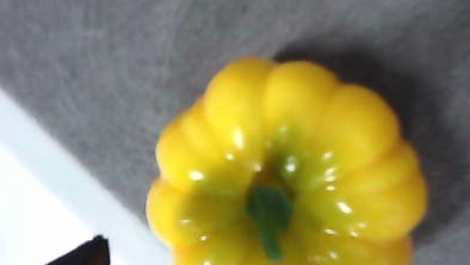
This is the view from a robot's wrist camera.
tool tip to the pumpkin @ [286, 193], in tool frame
left: 0.2 inches, up: 0.1 inches, forward: 0.9 inches

